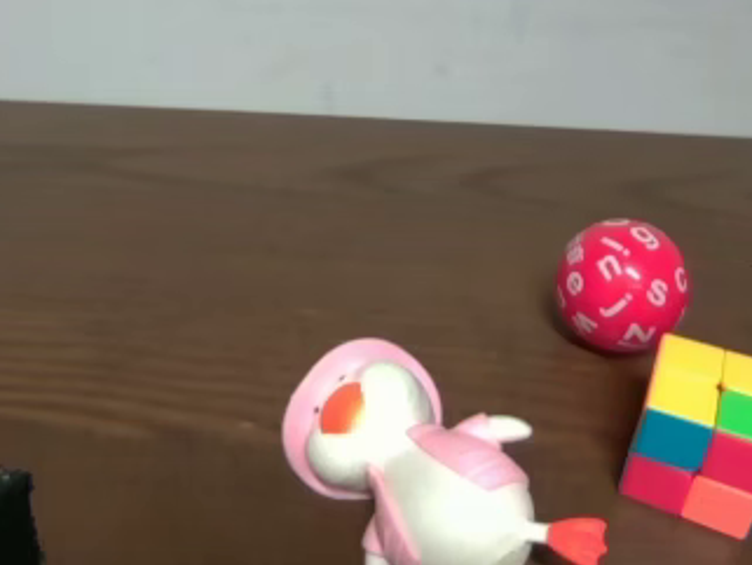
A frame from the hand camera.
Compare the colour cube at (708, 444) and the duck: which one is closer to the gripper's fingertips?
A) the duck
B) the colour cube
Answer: A
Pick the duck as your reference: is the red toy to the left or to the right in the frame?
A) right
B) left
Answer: A
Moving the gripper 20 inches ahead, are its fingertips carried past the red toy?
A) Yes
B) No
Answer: A
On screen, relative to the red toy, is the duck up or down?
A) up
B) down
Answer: B
